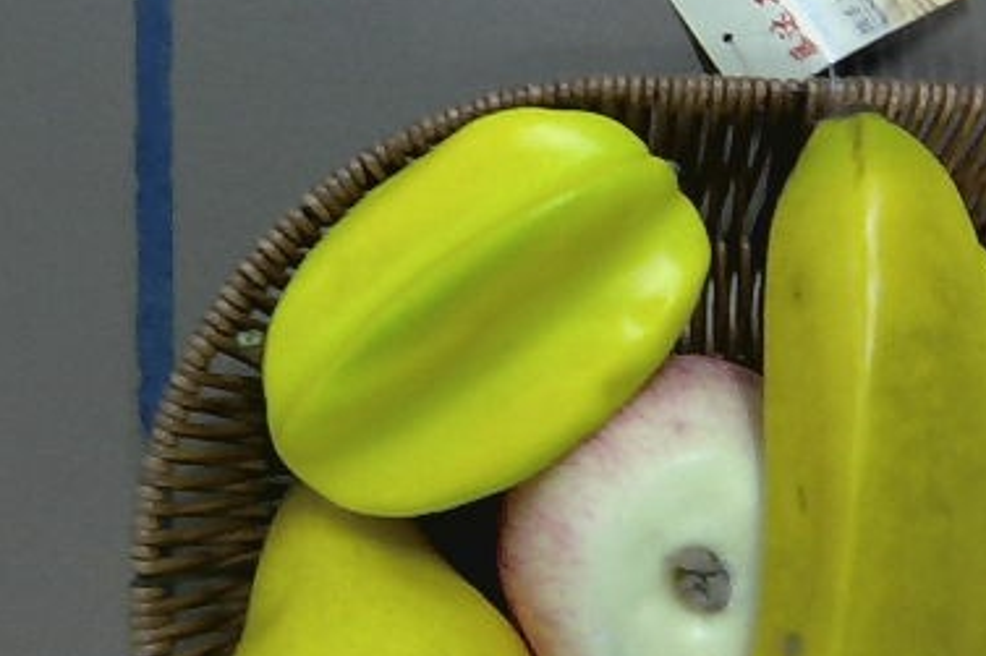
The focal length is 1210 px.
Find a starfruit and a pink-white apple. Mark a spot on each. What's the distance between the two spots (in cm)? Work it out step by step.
Starfruit: pixel (503, 288), depth ≈ 24.1 cm
Pink-white apple: pixel (631, 544), depth ≈ 23.9 cm
Difference in the image plane ≈ 5.7 cm
Depth difference = 24.1 - 23.9 = 0.2 cm
Distance = sqrt(difference in the image plane^2 + depth difference^2) = sqrt(5.7^2 + 0.2^2) = 5.7 cm
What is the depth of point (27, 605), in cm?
31.6
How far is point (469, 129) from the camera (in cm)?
26.8
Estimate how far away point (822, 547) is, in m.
0.216
